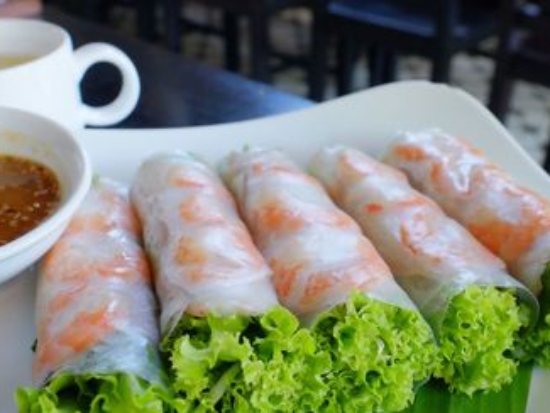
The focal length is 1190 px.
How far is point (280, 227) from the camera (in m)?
0.459
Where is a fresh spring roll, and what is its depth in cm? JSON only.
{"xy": [220, 319], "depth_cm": 39.4}
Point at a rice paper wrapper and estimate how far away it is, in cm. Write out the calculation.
Position in the image: (412, 232)
Opposite edges: (319, 153), (532, 324)
Apparent size = √((532 - 319)² + (324 - 153)²) = 273 px
Actual size ≈ 10.5 cm
Depth = focal length · actual size / apparent size = 1190 · 10.5 / 273 = 45.8 cm
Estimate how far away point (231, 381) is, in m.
0.379
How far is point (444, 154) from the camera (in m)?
0.504
